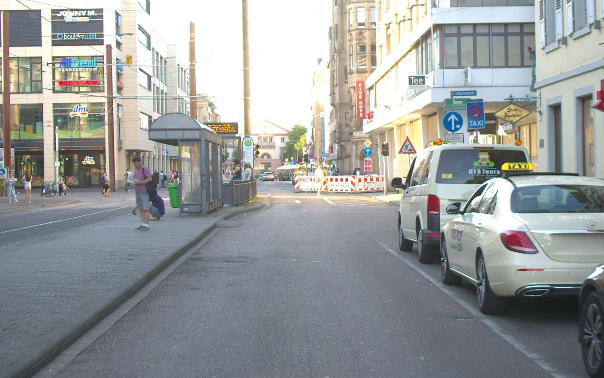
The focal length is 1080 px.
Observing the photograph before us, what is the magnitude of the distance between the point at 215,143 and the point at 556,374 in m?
24.4

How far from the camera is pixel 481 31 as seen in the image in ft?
146

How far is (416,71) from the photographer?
56.2 m

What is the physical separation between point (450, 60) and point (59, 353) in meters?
37.6

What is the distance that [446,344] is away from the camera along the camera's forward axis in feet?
31.5

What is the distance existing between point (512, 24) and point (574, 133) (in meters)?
18.2

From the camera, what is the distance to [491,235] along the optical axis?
11.6 m

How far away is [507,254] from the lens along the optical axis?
35.6ft

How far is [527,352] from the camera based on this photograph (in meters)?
9.19

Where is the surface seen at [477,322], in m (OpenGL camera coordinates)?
(1.81, -1.39, -11.02)

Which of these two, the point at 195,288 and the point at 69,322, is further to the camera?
the point at 195,288

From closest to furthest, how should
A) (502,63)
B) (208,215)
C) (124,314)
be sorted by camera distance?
(124,314) → (208,215) → (502,63)

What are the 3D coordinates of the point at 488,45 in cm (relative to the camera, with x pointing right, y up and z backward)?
(781, 573, -4467)

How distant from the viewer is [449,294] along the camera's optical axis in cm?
1330

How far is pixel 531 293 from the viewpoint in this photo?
34.7ft

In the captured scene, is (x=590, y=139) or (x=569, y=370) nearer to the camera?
(x=569, y=370)

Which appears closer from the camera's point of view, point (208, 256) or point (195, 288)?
point (195, 288)

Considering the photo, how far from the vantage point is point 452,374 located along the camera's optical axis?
817 cm

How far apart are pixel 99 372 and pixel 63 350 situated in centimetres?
60

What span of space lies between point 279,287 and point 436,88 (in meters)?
32.8

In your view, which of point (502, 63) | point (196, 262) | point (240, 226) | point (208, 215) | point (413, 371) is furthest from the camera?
point (502, 63)

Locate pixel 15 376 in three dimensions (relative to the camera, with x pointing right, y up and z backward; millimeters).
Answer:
(-1953, -1304, -7397)

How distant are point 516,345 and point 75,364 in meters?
3.82
